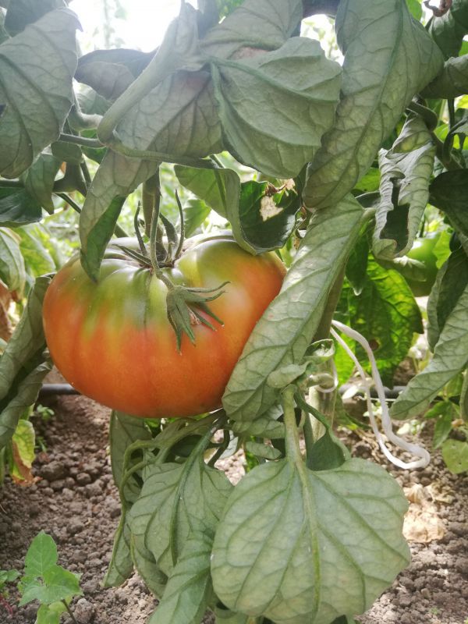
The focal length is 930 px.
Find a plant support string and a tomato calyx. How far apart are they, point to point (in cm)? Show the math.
Plant support string: at (382, 400), depth ≈ 51.0 cm
Tomato calyx: at (190, 309), depth ≈ 40.8 cm
Gap across the image ≈ 11.2 cm
Depth gap = 51.0 - 40.8 = 10.2 cm
Straight-line distance = √(gap across the image² + depth gap²) = √(11.2² + 10.2²) = 15.1 cm
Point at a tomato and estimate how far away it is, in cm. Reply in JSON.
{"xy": [141, 331], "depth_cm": 41.0}
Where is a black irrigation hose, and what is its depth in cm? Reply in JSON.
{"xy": [69, 390], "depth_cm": 70.2}
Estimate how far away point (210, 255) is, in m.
0.428
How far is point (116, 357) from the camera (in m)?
0.412
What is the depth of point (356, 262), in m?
0.570
